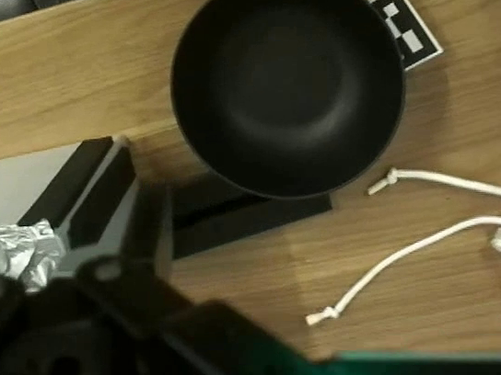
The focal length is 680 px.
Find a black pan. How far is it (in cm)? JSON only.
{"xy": [286, 73], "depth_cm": 55.9}
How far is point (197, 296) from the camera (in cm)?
62.9
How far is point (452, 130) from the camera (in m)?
0.573
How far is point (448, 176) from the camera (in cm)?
58.3
